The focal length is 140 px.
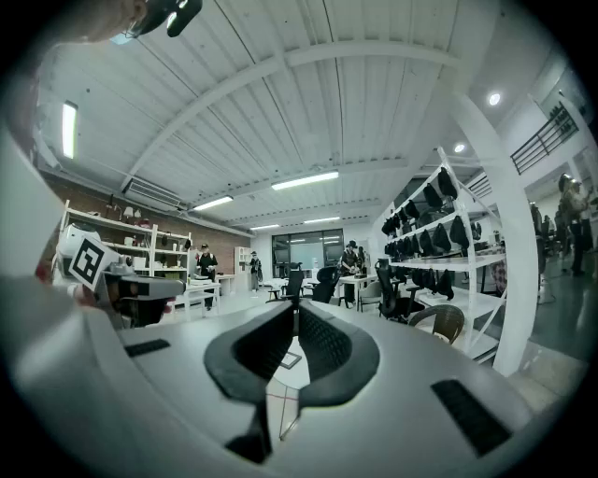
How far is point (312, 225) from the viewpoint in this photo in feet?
17.22

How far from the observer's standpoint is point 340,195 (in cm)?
373.2

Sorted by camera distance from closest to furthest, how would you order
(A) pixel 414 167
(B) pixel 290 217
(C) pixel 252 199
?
(A) pixel 414 167 < (C) pixel 252 199 < (B) pixel 290 217

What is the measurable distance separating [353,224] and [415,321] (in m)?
4.52

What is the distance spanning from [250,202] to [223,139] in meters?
2.23

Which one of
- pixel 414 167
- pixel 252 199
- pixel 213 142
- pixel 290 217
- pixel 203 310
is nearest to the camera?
pixel 213 142

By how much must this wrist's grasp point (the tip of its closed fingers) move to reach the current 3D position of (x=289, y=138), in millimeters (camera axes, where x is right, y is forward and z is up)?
(-126, 1732, 1452)

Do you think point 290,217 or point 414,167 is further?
point 290,217

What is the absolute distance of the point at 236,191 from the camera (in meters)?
3.03

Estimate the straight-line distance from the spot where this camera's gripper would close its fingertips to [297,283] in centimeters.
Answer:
252.4

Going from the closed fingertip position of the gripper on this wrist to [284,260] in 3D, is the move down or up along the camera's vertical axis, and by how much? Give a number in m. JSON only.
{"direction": "down", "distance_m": 0.928}

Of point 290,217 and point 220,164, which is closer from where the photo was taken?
point 220,164

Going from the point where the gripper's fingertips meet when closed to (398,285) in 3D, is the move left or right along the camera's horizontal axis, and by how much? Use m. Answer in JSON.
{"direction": "right", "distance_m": 1.669}

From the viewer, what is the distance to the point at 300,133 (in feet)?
5.78

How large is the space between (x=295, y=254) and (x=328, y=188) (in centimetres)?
287.0

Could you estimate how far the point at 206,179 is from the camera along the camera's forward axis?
2584mm

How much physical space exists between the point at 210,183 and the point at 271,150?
167.8cm

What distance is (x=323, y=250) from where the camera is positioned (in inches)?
203.52

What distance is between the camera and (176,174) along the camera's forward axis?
218.0cm

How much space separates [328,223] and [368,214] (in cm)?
156.6

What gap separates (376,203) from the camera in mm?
4000

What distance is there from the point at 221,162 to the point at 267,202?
1872 millimetres

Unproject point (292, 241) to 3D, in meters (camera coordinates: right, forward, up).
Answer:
(-0.205, 5.358, -0.291)

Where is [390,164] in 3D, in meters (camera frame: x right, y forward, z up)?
(1.686, 2.167, 1.268)

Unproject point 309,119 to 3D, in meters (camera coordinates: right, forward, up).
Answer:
(0.147, 1.512, 1.475)

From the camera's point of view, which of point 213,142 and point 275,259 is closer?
point 213,142

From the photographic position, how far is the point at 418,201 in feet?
4.86
